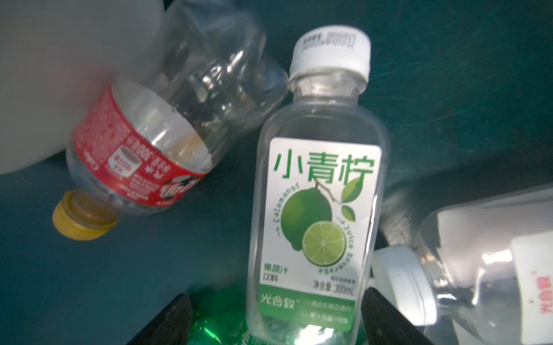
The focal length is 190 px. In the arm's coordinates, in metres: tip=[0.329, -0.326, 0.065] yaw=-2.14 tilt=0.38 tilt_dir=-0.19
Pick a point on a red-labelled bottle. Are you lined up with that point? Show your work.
Red-labelled bottle: pixel (140, 155)
Going straight down, the gripper lands at: (274, 284)
Offset right in the picture ≈ -0.057 m
Offset up in the picture ≈ 0.065 m
Picture right, in the arm's axes = (cos(yaw), sin(yaw)) = (cos(-2.14), sin(-2.14)) = (-0.539, -0.842)
Picture up, in the arm's axes = (-sin(yaw), cos(yaw)) = (0.842, -0.539)
Move = offset right · picture right + offset up · picture up = -0.057 · (-0.539, -0.842) + 0.065 · (0.842, -0.539) = (0.085, 0.013) m
New position = tip + move = (0.329, -0.326) + (0.085, 0.013) = (0.414, -0.313) m
Distance to move = √(0.085² + 0.013²) = 0.086 m
Lined up (within 0.02 m)? 0.086 ≥ 0.02, so no
